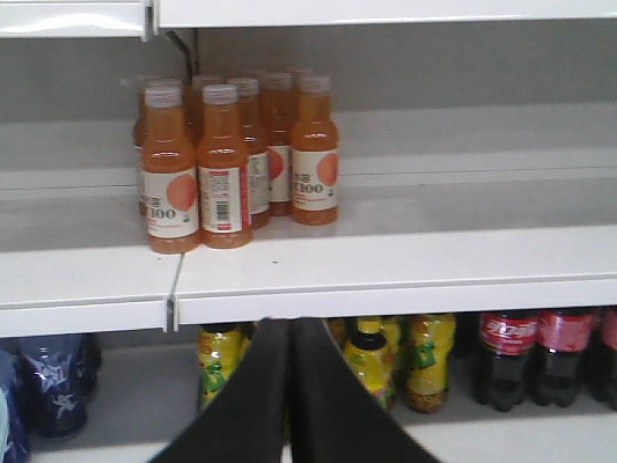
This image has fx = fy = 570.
1. 2000mm — is the spot at (94, 418) closer than that to the camera? Write 1 for yes and 0 for no.
1
2. Compute the depth of the spot at (162, 325) in camera coordinates.
~604mm
3. Which is closer to the camera if you compare the spot at (315, 254) and the spot at (497, 433)?
The spot at (315, 254)
4. What depth would a depth sensor at the camera report for the spot at (421, 240)?
~737mm
5. how far away is the spot at (278, 110) from the camera in this shot
~772mm
6. Find the distance between the spot at (327, 257) and the camera.
~691mm
7. The spot at (278, 110) is how far from the spot at (94, 418)?
~535mm
8. Give the 3D distance separating the spot at (162, 325) and the spot at (421, 240).
~339mm
